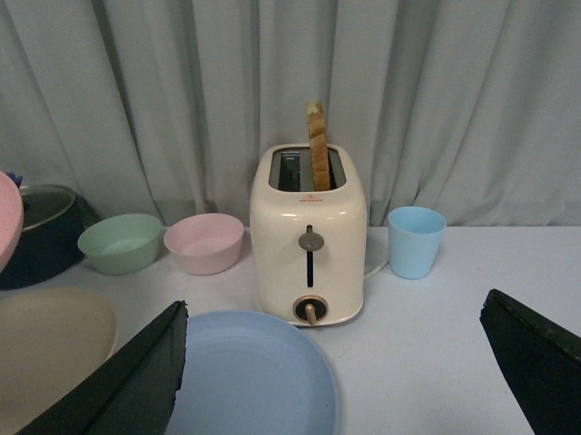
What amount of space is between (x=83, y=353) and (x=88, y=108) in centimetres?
33.2

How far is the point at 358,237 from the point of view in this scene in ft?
1.24

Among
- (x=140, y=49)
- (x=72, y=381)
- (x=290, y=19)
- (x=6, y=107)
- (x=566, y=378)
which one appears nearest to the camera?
(x=566, y=378)

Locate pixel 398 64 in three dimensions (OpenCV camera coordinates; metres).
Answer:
(0.143, -0.211, 0.481)

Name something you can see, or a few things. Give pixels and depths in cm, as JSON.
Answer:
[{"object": "toaster", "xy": [309, 231], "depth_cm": 35.6}, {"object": "blue plate", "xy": [250, 376], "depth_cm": 37.5}]

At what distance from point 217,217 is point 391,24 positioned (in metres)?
0.37

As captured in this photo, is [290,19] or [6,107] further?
[6,107]

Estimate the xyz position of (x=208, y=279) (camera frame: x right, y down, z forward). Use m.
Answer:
(-0.119, 0.083, 0.520)

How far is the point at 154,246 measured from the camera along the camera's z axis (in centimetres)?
54.5

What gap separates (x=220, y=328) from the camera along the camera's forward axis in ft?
1.41

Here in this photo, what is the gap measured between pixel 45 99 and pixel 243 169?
29.0cm

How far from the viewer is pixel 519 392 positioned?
8.6cm

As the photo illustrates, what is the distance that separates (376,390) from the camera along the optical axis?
1.198 ft

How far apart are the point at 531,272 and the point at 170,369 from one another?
57.4 cm

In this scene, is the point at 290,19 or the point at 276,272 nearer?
the point at 276,272

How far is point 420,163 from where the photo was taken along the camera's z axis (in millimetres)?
542

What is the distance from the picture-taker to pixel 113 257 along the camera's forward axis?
0.50 meters

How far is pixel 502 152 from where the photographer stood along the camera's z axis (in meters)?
0.54
